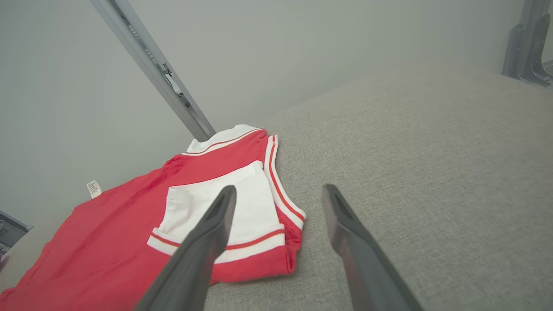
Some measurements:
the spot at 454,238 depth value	5.5 in
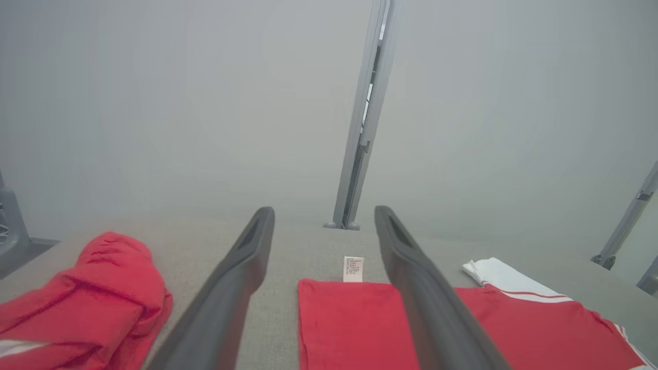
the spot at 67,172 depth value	26.1 in
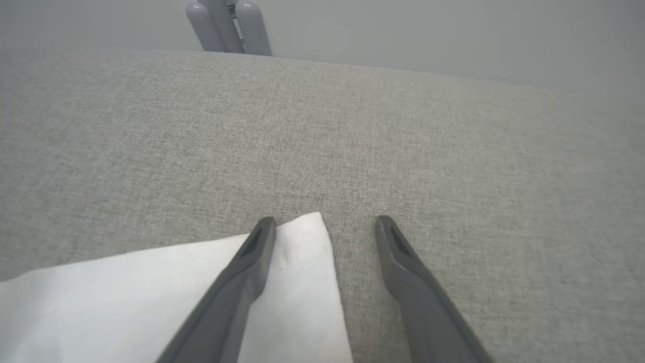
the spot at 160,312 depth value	3.9 in
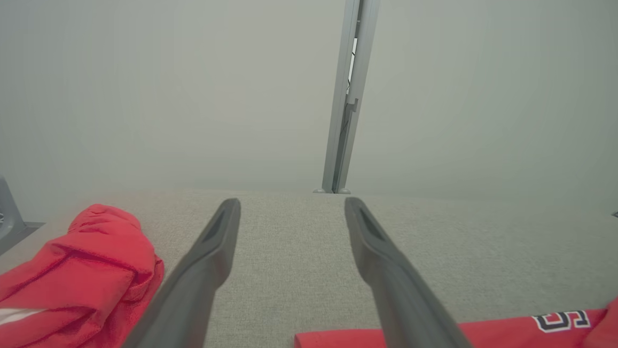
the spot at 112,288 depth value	7.9 in
